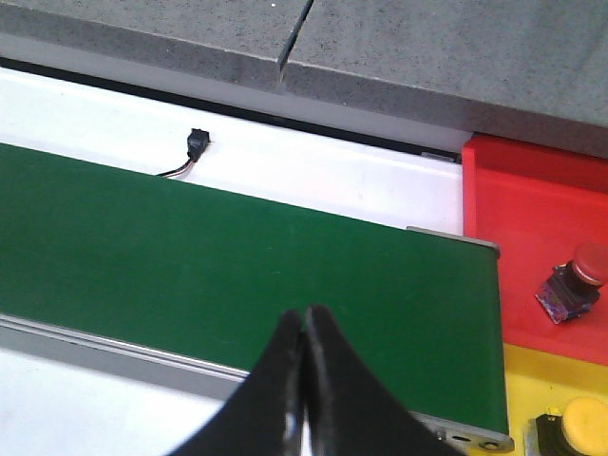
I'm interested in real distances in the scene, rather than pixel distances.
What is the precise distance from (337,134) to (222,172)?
5.87 inches

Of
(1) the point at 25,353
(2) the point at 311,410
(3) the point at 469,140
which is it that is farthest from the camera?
(3) the point at 469,140

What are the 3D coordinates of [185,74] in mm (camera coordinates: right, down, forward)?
(-132, -163, 538)

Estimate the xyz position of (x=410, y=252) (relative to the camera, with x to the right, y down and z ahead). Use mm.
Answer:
(89, 29, 380)

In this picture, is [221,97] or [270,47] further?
[221,97]

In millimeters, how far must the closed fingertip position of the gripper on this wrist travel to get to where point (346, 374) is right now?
36

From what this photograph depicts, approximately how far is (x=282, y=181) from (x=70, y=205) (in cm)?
21.3

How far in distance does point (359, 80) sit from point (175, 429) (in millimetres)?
363

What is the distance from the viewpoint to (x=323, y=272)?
0.362 meters

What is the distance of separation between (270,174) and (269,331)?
22.8 cm

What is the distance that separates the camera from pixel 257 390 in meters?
0.077

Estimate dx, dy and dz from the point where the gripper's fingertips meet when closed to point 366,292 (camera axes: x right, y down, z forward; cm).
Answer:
(4.6, 2.5, 23.8)

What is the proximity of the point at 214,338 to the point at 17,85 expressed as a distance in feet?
1.490

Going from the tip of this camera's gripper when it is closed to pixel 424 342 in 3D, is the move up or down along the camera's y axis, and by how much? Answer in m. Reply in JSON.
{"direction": "down", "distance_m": 0.057}

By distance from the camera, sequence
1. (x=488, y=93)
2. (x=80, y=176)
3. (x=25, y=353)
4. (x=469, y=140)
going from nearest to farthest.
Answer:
(x=25, y=353) → (x=80, y=176) → (x=488, y=93) → (x=469, y=140)

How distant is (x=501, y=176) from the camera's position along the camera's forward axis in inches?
21.25

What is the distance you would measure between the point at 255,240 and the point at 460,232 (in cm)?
23.0

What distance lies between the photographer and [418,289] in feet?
1.180

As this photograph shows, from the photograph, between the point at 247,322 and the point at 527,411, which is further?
the point at 527,411

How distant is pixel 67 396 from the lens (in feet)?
1.170

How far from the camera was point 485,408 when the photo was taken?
30.8 cm

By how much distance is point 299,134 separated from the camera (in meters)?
0.563

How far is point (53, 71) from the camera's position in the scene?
23.27 inches

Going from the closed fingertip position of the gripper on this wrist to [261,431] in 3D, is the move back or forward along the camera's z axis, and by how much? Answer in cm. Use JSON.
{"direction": "back", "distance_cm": 5.1}

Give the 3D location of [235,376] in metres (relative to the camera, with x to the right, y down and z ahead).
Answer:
(-0.044, 0.106, 0.313)

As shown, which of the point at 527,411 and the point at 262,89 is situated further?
the point at 262,89

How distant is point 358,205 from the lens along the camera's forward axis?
0.498 meters
